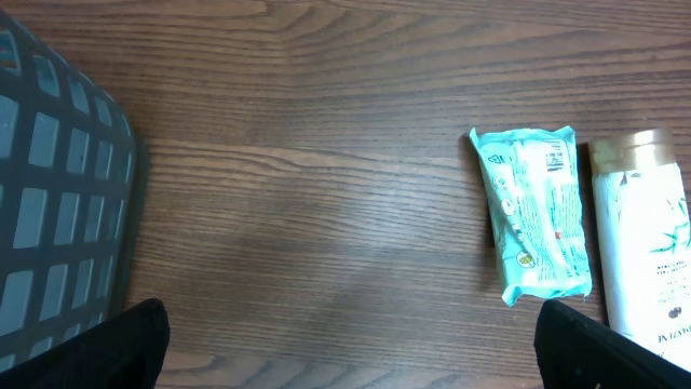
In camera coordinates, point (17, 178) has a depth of 14 cm.
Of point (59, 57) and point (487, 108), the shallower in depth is point (59, 57).
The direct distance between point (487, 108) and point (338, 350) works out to 22 cm.
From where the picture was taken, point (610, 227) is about 25 cm away.
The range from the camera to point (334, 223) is 27 cm.
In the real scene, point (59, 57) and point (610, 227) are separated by 36 cm, point to point.
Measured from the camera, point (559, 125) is 28 cm away.
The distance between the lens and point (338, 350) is 26 cm.
